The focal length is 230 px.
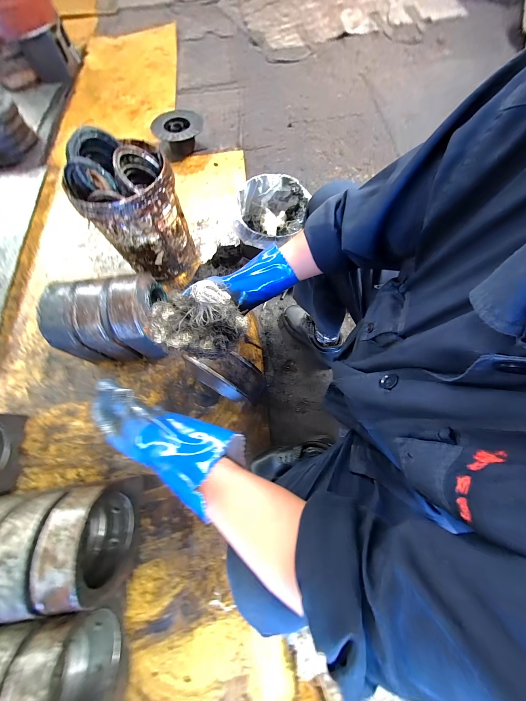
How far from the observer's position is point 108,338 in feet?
2.125

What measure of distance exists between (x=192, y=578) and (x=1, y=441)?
0.658 meters

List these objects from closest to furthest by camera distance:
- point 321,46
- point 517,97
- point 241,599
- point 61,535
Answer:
point 517,97
point 241,599
point 61,535
point 321,46

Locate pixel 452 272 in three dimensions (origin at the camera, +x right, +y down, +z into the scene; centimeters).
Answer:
(18.4, -7.5, 22.3)

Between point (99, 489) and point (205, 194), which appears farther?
point (205, 194)

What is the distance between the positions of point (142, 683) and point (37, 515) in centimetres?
45.2

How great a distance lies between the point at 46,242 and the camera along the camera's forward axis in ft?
3.210

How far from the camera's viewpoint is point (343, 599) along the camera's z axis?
0.175m

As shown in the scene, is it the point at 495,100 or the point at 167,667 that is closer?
the point at 495,100

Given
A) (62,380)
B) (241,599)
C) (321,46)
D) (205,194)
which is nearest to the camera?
(241,599)

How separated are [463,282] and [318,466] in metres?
0.295

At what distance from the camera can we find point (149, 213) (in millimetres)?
660

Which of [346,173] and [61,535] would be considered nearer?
[61,535]

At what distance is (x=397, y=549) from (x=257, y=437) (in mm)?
553

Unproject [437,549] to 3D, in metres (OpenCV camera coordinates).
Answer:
(0.116, 0.133, 0.153)

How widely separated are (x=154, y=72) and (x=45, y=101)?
0.648 metres

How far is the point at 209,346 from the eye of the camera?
404 millimetres

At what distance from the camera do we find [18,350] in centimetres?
81.6

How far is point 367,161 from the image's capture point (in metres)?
1.136

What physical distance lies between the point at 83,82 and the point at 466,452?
93.74 inches

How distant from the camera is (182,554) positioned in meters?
0.604

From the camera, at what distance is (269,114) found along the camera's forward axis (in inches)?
50.51

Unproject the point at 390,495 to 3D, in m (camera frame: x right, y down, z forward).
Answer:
(0.170, 0.194, 0.307)
